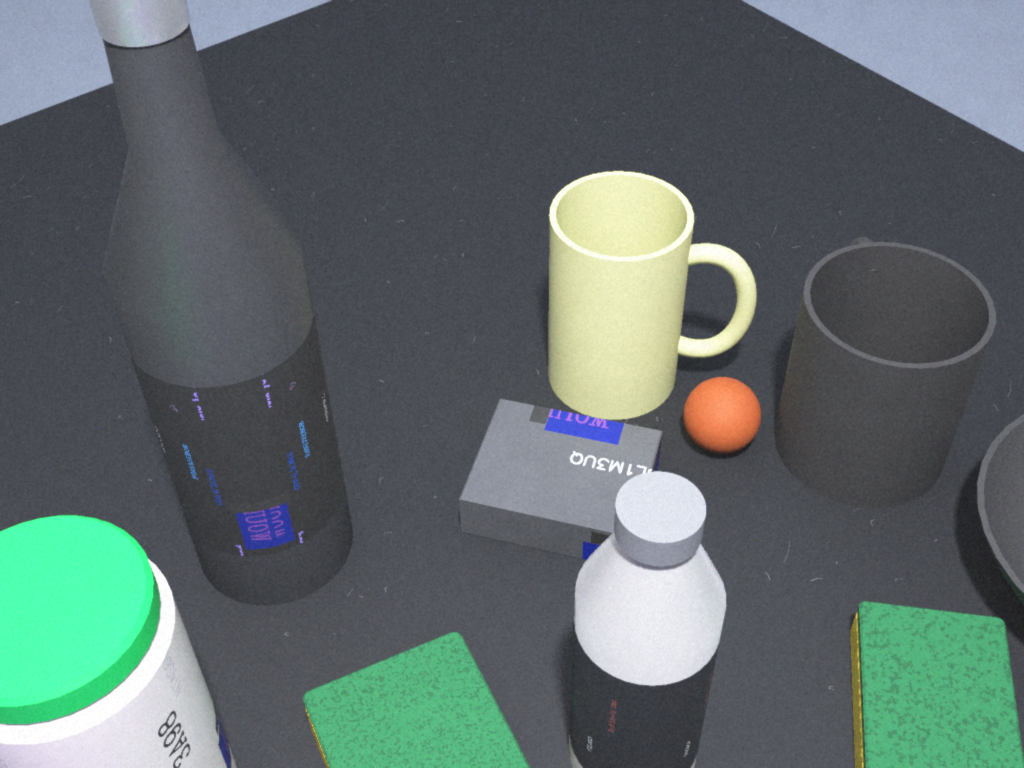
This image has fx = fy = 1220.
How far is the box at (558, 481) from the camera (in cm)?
64.1
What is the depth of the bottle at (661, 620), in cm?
42.9
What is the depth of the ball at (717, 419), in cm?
62.6
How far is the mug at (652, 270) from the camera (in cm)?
65.5
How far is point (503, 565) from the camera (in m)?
0.595
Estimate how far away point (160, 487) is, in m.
0.633
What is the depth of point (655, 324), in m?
0.616
